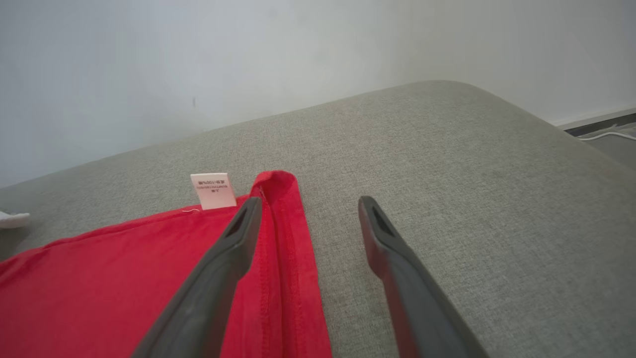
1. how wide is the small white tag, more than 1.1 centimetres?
yes
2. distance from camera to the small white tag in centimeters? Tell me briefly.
Close to 17.2 centimetres.
